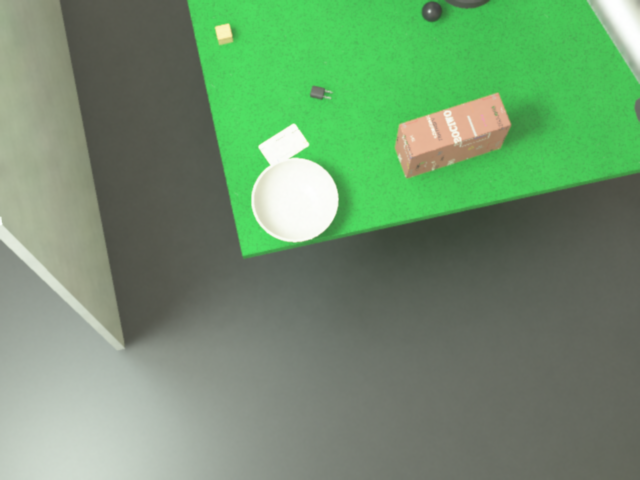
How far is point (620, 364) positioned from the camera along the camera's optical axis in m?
2.979

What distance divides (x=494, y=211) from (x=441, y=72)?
681 mm

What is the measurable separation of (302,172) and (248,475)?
0.873 metres

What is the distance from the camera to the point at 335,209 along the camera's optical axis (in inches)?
92.47

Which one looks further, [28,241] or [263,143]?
[263,143]

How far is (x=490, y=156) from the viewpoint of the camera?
2433 millimetres

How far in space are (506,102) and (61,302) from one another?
123.0 cm

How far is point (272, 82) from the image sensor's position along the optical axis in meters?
2.469

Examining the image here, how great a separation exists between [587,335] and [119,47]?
1.395 metres

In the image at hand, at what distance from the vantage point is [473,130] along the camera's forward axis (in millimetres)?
2296

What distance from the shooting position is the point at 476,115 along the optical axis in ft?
7.557

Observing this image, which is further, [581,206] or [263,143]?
[581,206]

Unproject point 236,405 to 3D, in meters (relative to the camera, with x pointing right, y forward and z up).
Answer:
(-0.201, 2.954, -0.399)

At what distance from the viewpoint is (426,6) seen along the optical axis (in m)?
2.468

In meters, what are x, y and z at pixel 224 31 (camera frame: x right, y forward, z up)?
(-0.192, 2.465, 0.420)

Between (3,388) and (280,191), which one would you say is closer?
(280,191)

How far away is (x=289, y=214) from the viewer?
2399 millimetres
